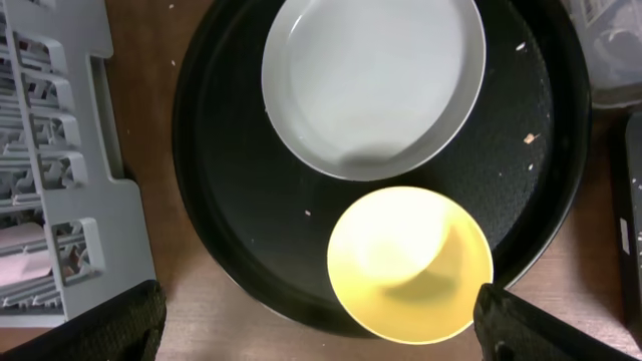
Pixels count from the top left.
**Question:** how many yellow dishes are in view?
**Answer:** just one

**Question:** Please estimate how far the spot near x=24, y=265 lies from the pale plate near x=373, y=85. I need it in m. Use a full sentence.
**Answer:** Going straight from the spot near x=24, y=265 to the pale plate near x=373, y=85 covers 0.462 m.

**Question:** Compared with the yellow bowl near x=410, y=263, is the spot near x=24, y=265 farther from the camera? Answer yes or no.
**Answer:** Yes

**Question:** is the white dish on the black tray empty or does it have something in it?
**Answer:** The white dish is empty.

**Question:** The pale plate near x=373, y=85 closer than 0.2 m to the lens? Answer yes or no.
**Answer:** No

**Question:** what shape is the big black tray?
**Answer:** round

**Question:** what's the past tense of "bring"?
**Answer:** The past tense of "bring" is "brought".

